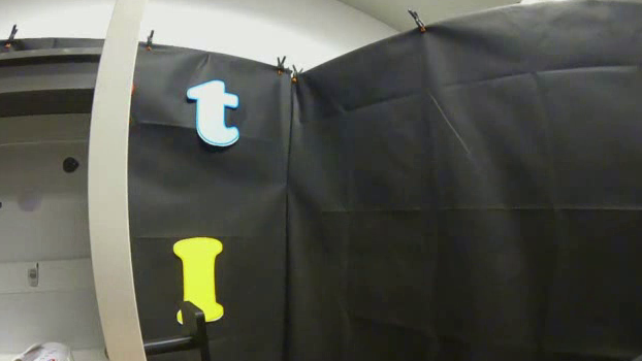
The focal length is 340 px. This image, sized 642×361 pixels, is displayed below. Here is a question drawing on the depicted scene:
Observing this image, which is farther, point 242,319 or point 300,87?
point 300,87

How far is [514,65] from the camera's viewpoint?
2.236ft

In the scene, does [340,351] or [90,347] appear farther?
[340,351]

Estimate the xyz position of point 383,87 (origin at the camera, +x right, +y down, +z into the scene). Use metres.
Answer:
(0.187, -0.321, 0.961)

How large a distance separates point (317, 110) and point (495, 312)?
882 mm

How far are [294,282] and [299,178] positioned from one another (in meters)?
0.389

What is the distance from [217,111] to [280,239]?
50.6 centimetres

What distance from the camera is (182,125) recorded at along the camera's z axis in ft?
3.040

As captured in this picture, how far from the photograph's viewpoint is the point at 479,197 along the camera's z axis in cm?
72.4

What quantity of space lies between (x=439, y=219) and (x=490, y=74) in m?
0.439

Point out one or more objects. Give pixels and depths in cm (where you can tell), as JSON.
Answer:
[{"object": "shoe cabinet", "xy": [9, 248], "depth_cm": 45.9}, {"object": "black handle", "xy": [190, 340]}]

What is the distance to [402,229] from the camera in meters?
0.859

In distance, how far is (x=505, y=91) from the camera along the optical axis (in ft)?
2.295

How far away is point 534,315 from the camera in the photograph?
22.56 inches

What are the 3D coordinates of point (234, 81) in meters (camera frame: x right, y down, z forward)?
(-0.275, -0.390, 1.073)

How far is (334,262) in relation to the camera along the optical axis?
0.998 m

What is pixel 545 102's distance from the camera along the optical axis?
62.9 cm

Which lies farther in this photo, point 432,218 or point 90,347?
point 432,218
